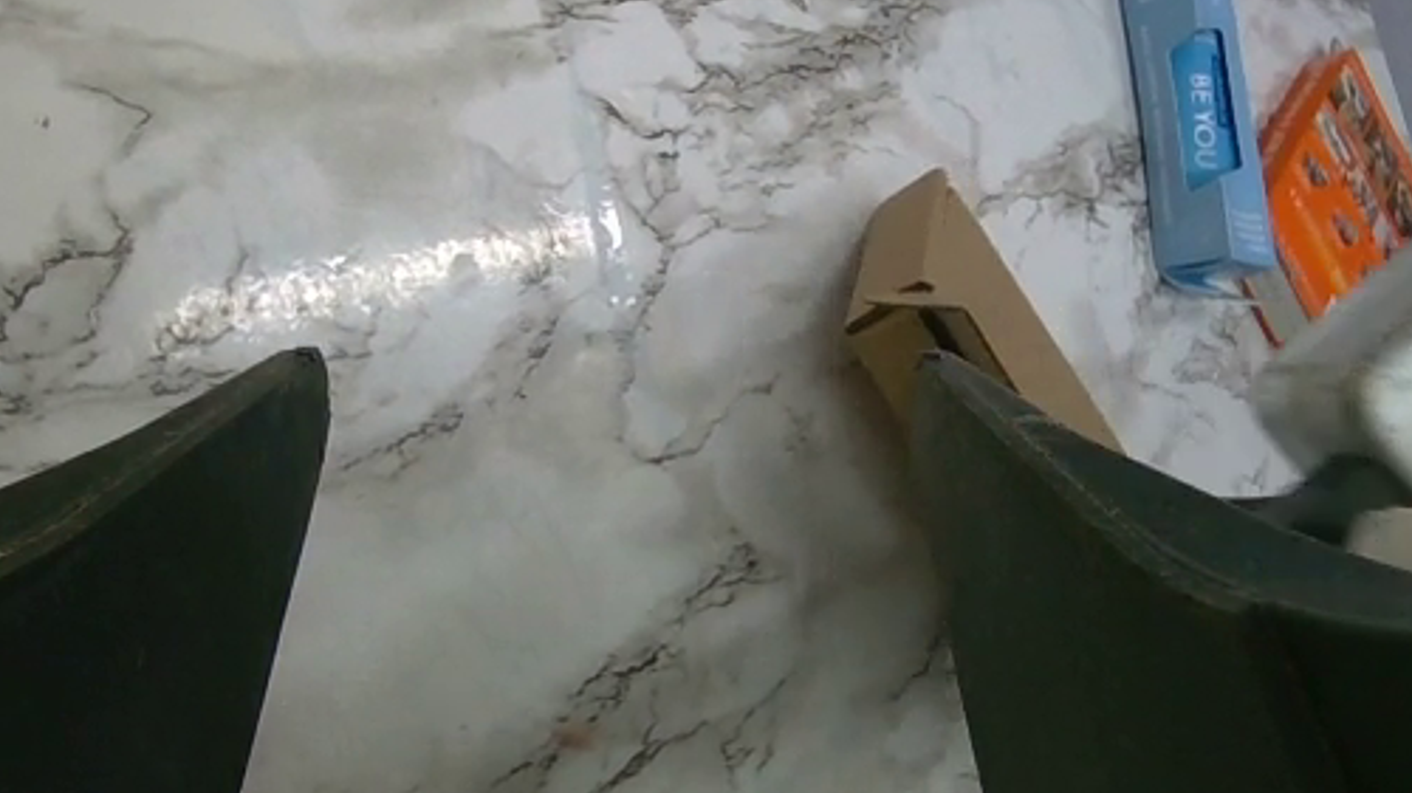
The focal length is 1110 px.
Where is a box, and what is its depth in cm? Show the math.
Location: (1207, 198)
Edge pixels: (1140, 109), (1246, 92)
Apparent span = √((1246 - 1140)² + (109 - 92)²) = 107 px
Actual span ≈ 4.6 cm
Depth = focal length × actual span / apparent span = 1110 × 4.6 / 107 = 47.7 cm
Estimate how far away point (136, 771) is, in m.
0.097
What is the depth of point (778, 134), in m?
0.343
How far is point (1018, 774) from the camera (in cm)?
10.7
